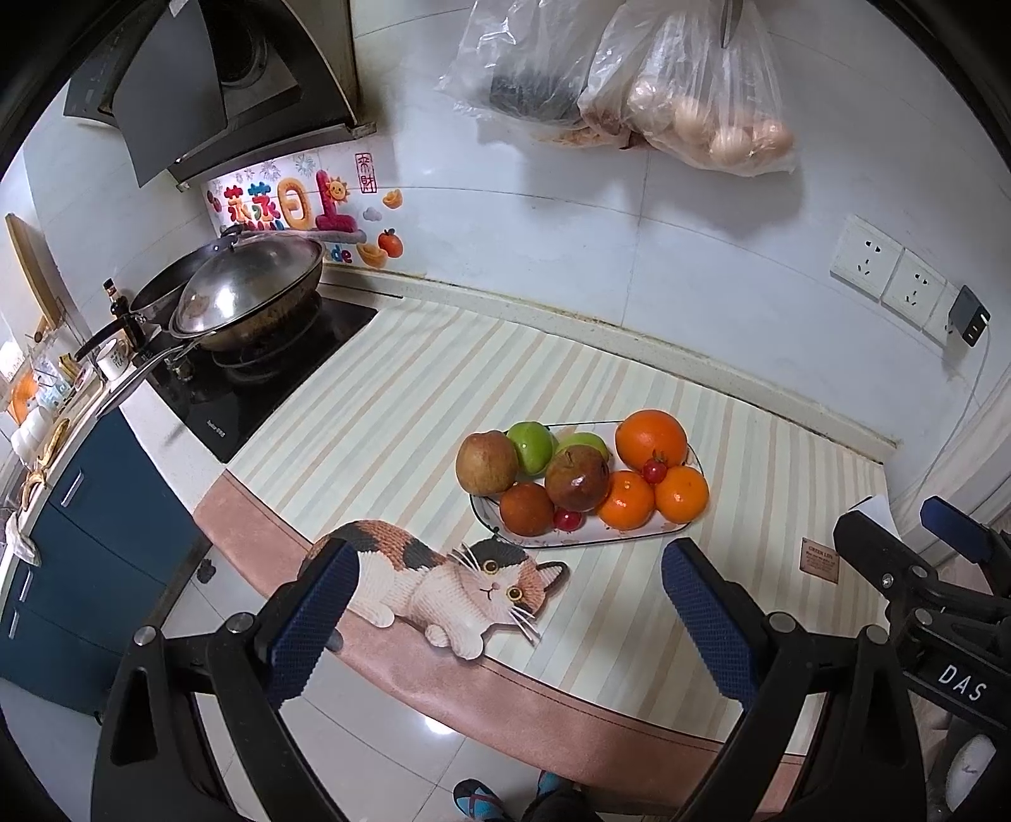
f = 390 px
[request] Of the two, the black hob at 253,380 and the white oval plate at 598,533, which one is farther back? Answer in a sentence.
[reply] Comparing how far the black hob at 253,380 and the white oval plate at 598,533 are from the camera, the farther is the black hob.
[request] Give the depth of the pomegranate at 577,478 relative to the camera. [inches] Round it. Answer in a sentence.
[reply] The picture puts the pomegranate at 577,478 at a depth of 14in.
[request] Which of these two is further from the camera: the brown pear at 485,462, the lidded wok at 253,294? Answer in a sentence.
[reply] Ranking the brown pear at 485,462 and the lidded wok at 253,294 by depth, the farther comes out as the lidded wok.
[request] How far is the brown pear at 485,462 to the black hob at 253,380 (inches)? Round it. Answer in a sentence.
[reply] Taking depth into account, the brown pear at 485,462 and the black hob at 253,380 are 20in apart.
